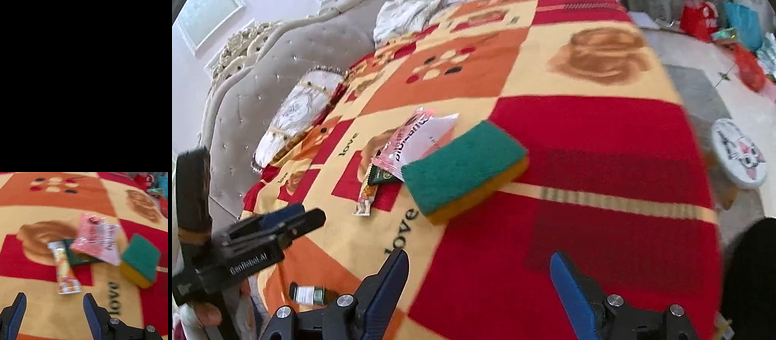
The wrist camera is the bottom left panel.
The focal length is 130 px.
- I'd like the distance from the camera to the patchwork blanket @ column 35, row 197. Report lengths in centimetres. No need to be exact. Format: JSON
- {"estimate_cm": 29}
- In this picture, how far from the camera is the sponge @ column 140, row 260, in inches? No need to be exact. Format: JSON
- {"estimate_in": 8}
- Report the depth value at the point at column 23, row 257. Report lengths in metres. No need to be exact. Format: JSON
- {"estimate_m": 0.19}
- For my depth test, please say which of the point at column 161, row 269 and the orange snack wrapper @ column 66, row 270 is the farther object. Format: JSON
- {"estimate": "point at column 161, row 269"}
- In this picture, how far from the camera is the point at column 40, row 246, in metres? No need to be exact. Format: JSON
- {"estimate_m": 0.21}
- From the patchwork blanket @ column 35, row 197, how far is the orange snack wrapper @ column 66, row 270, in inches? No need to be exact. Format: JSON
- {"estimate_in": 9}
